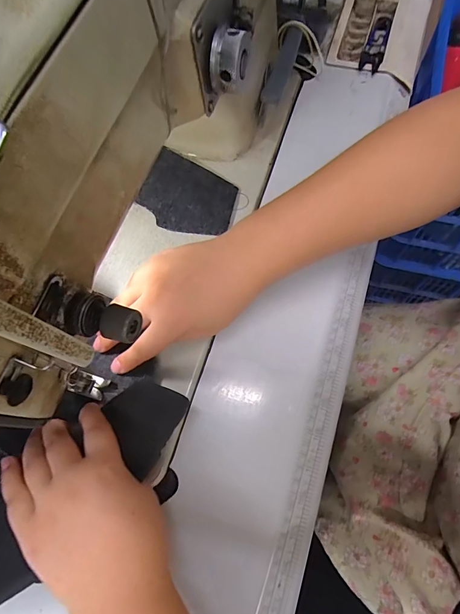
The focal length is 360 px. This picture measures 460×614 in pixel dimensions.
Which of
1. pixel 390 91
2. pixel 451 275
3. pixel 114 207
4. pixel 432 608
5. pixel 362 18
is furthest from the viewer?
pixel 451 275

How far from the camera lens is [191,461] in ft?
0.952

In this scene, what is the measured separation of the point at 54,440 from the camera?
26.0cm

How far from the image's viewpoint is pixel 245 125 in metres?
0.366

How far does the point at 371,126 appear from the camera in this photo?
43.6 cm

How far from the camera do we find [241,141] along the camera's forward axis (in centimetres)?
37.9

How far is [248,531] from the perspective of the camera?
26.8 cm

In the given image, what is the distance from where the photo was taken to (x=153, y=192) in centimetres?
37.9

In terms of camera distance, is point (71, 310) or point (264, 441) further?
point (264, 441)

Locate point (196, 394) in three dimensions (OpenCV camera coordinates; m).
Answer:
(-0.028, 0.074, 0.306)

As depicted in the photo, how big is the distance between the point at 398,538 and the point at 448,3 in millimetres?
859

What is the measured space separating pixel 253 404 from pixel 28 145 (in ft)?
0.772

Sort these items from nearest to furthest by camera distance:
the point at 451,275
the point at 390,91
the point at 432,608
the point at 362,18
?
the point at 432,608 < the point at 390,91 < the point at 362,18 < the point at 451,275

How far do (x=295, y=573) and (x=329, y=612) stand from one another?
505 mm

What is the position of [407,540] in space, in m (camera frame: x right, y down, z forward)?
(0.188, 0.247, 0.373)

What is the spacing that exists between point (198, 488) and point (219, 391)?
0.077m

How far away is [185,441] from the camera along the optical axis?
11.62 inches

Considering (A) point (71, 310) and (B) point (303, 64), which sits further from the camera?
(B) point (303, 64)

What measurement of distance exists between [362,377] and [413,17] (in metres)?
0.436

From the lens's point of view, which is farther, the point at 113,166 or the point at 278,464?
the point at 278,464

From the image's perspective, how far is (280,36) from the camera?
1.326ft

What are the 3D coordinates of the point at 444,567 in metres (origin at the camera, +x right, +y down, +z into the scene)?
(0.212, 0.258, 0.348)

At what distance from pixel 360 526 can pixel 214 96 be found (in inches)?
17.23
